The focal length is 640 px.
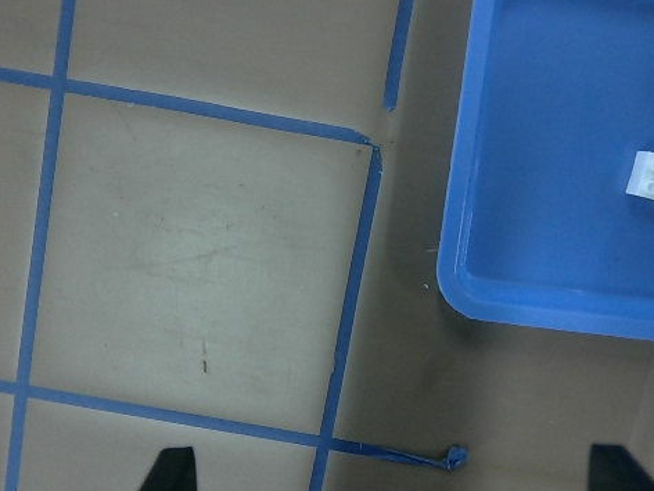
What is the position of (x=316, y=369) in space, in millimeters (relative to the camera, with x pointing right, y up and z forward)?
(-8, -97, 505)

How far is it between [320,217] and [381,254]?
54 millimetres

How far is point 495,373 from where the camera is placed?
0.498 meters

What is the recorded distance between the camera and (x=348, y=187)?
1.572 feet

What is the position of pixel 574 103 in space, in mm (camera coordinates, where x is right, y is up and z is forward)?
(181, 104, 459)

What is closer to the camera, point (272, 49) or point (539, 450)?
point (272, 49)

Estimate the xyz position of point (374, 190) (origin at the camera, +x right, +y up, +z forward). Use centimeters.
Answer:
(3.6, 4.1, 47.8)

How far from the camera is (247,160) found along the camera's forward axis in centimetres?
47.9

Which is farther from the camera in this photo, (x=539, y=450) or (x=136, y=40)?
(x=539, y=450)

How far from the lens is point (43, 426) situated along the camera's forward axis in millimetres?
524

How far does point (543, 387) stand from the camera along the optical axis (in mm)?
498

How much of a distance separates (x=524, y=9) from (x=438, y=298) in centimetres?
22.2

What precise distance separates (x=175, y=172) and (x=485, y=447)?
1.056ft

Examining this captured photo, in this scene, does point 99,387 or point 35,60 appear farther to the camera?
point 99,387

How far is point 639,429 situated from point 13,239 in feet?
1.664

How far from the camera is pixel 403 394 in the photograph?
50.5cm

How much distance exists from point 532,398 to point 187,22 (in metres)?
0.386

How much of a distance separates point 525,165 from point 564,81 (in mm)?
67

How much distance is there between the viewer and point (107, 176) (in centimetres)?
48.6

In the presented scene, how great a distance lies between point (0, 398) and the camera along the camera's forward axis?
1.710 ft

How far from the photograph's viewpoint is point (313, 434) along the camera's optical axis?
51.4cm
